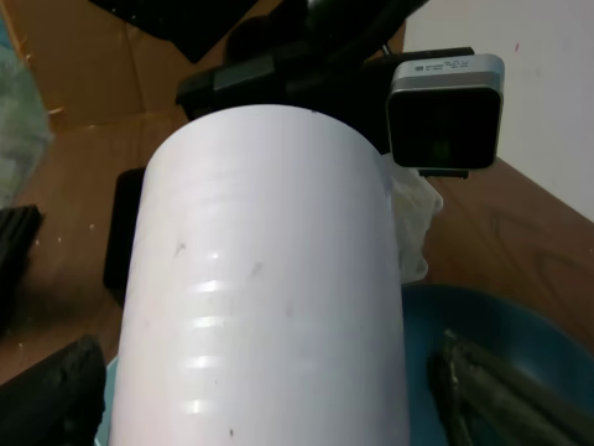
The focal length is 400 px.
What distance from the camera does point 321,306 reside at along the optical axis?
0.248ft

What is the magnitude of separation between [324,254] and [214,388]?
0.108ft

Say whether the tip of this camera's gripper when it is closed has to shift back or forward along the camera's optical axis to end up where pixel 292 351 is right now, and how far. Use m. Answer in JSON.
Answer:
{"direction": "back", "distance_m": 0.025}

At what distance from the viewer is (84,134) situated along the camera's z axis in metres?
0.86

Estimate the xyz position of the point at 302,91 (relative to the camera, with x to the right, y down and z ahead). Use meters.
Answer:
(0.002, -0.052, 0.158)

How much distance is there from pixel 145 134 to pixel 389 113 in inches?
30.78

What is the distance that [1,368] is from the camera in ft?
1.23

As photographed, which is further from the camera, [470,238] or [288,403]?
[470,238]

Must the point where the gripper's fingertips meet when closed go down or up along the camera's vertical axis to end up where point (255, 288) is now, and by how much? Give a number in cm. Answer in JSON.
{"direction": "up", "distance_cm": 2.2}

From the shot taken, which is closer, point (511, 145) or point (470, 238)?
point (470, 238)

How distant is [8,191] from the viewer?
95.1cm

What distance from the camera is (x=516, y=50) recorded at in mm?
616

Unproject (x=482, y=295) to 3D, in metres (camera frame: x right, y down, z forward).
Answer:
(0.166, 0.065, 0.378)

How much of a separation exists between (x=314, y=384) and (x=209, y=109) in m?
0.13

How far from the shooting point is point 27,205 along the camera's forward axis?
0.62m

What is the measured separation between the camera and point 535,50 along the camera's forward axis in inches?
23.02

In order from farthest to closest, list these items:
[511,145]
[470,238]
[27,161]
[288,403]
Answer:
[27,161], [511,145], [470,238], [288,403]

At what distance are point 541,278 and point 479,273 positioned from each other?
63 mm

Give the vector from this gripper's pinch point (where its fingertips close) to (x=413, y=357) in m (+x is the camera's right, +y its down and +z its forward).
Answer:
(0.113, 0.087, 0.279)

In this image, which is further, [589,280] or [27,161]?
[27,161]

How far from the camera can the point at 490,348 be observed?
1.204ft

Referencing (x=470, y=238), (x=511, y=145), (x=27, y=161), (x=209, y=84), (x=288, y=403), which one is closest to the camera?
(x=288, y=403)

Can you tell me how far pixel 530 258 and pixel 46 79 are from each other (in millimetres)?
966

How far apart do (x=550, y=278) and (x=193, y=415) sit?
1.639ft

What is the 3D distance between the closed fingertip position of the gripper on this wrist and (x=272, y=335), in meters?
0.03

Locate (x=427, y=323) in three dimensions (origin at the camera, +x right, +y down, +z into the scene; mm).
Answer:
(120, 94, 386)

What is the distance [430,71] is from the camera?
163 mm
